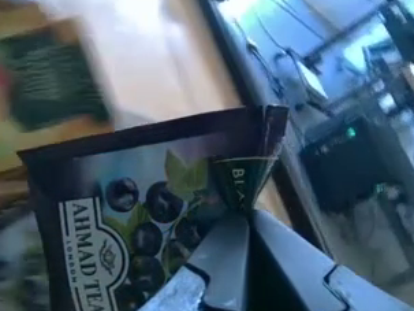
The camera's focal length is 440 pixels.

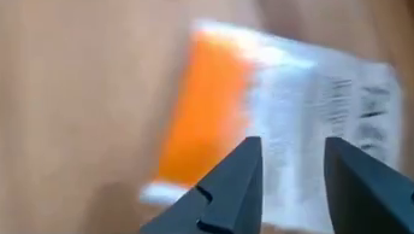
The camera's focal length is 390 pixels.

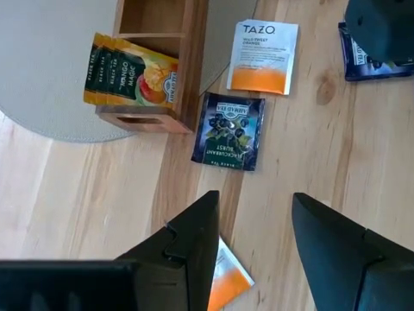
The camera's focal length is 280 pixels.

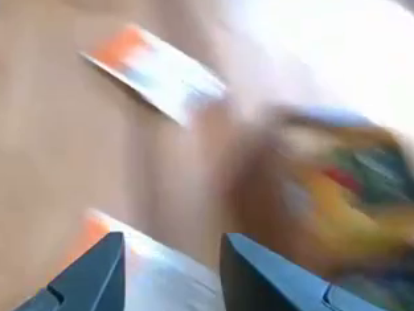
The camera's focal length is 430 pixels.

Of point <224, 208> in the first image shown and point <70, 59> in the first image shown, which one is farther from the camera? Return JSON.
{"value": "point <70, 59> in the first image shown"}
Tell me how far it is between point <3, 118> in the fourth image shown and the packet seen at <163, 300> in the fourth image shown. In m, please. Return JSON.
{"value_m": 0.15}
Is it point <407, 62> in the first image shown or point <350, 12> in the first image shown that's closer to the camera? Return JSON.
{"value": "point <407, 62> in the first image shown"}
